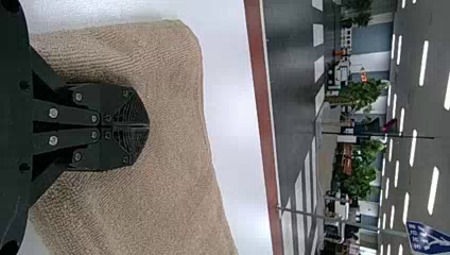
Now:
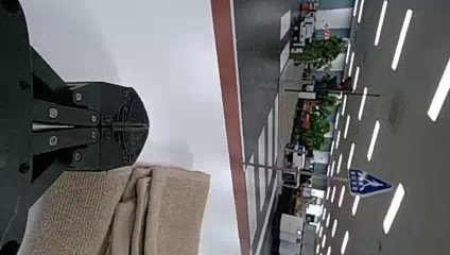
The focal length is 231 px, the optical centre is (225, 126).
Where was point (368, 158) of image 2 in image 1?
[429, 211]
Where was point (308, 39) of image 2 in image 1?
[344, 82]
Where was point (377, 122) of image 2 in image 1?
[435, 169]
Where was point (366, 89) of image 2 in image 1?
[416, 131]
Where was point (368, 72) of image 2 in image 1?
[416, 113]
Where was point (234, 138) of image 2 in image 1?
[268, 180]
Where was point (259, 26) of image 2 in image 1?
[293, 69]
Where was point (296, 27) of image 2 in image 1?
[331, 70]
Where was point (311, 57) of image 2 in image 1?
[348, 100]
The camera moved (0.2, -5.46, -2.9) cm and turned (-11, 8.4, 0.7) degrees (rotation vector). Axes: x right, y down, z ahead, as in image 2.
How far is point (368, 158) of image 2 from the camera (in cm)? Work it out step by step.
In image 1: (429, 211)
Lens distortion: small
Without the rotation = (429, 211) rotated by (11, -8.4, -0.7) degrees = (369, 155)
Parallax in y = 155 - 158 = -3 px, too small to triangulate
Estimated depth ≈ 665.8 cm
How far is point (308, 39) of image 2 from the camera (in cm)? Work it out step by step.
In image 1: (344, 82)
Lens distortion: small
Without the rotation = (344, 82) rotated by (11, -8.4, -0.7) degrees = (308, 37)
Parallax in y = 37 - 39 = -2 px, too small to triangulate
Estimated depth ≈ 866.3 cm
